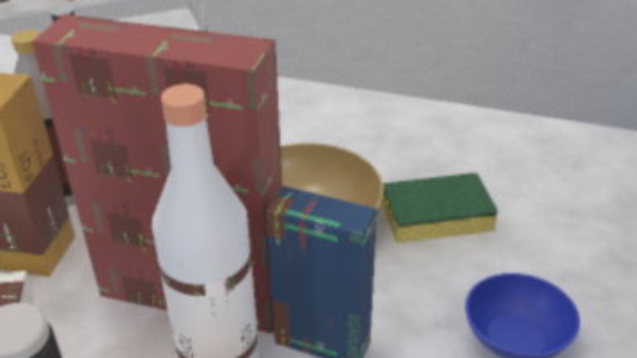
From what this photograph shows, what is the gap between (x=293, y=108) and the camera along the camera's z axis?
1101 millimetres

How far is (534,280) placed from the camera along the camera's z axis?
2.555 feet

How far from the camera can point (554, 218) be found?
2.979 ft

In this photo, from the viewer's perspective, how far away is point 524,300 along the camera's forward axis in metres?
0.786

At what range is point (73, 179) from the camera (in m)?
0.717

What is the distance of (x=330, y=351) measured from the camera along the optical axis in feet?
2.408

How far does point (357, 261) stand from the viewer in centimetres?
65.1

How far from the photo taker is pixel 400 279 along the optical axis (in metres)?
0.832

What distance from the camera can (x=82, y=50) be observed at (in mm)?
625
